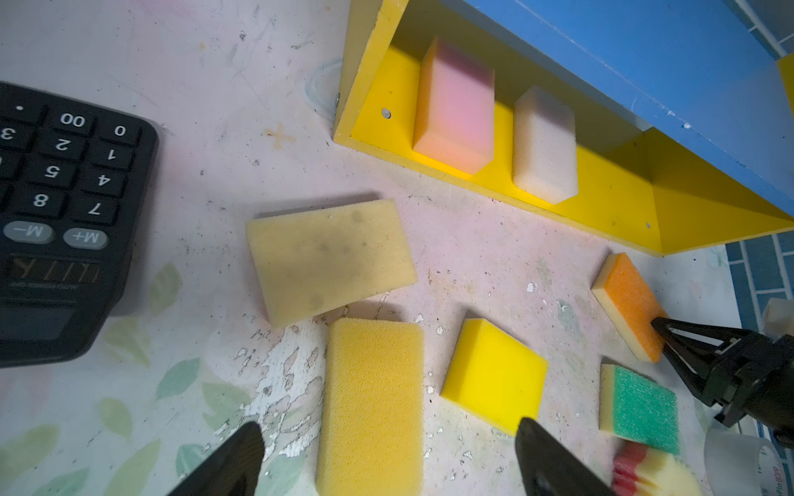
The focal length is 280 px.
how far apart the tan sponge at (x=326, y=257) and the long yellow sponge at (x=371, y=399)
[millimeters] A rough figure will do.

97 millimetres

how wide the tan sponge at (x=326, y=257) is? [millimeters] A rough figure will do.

69 millimetres

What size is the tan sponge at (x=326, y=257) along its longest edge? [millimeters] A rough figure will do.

113 millimetres

